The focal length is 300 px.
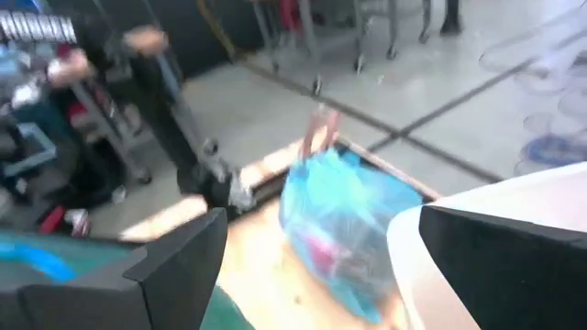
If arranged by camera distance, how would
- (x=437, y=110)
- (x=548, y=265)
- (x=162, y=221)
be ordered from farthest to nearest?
(x=437, y=110)
(x=162, y=221)
(x=548, y=265)

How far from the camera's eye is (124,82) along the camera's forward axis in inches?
19.44

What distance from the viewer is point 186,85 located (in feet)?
14.559

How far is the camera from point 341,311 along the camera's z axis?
19.44 inches

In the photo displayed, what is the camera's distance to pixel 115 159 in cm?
279.6

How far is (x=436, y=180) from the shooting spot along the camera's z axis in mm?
1732

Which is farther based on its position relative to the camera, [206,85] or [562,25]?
[206,85]

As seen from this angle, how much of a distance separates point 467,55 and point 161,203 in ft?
10.280

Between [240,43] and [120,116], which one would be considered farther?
[240,43]

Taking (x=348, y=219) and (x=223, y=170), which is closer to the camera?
(x=348, y=219)

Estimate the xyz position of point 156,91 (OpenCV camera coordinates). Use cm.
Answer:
(-24.5, -13.5, 52.3)

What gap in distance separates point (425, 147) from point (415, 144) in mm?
70

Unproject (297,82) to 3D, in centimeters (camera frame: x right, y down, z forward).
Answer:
(3.4, -98.8, 346.9)

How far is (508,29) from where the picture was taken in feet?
10.312

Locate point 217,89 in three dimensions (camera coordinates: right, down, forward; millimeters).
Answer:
(-1033, -1049, 3981)

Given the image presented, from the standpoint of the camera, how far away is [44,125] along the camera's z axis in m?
1.955

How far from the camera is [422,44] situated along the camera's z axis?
11.262ft

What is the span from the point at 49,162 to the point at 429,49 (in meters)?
3.711

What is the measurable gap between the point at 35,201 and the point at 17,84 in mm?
801

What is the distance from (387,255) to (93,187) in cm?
259.3

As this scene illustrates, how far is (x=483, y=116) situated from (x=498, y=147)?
14.74 inches

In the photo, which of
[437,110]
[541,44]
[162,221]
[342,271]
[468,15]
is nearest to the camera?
[342,271]

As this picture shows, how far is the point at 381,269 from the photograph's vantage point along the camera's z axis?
1.646 feet
